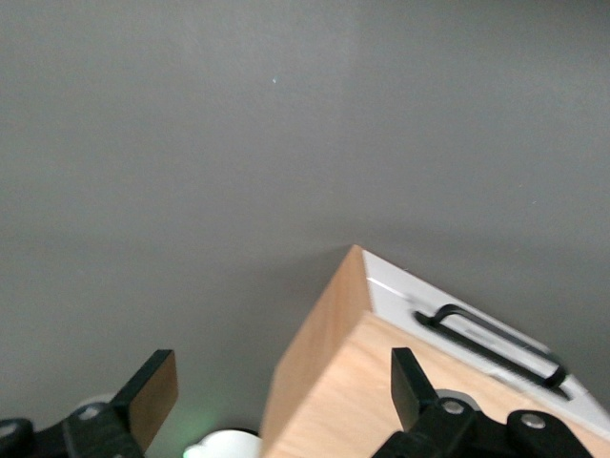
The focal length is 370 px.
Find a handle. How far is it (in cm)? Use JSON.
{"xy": [551, 382], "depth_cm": 41.5}
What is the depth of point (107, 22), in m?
0.484
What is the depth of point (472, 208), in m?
0.523
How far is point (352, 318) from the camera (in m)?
0.378
